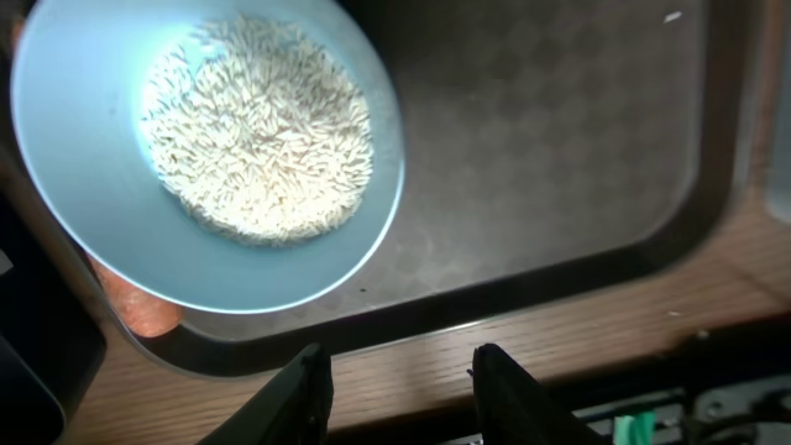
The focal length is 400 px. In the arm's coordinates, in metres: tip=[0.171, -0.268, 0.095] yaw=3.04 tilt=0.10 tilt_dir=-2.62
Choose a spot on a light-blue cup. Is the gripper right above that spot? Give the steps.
Light-blue cup: pixel (94, 41)
Where the gripper would land: (378, 210)
Gap right in the image ≈ -0.092 m
Gap up in the image ≈ 0.072 m
Image right, in the arm's axes = (cos(yaw), sin(yaw)) = (cos(3.04), sin(3.04)) = (-0.995, 0.101)
Image up, in the arm's axes = (-sin(yaw), cos(yaw)) = (-0.101, -0.995)
Move = gap right × image right + gap up × image up = -0.092 × (-0.995, 0.101) + 0.072 × (-0.101, -0.995) = (0.084, -0.081) m
New position = tip + move = (0.171, -0.268) + (0.084, -0.081) = (0.255, -0.349) m
Distance to move = √(0.084² + (-0.081)²) = 0.117 m
Lined up (within 0.02 m)? 0.117 ≥ 0.02, so no
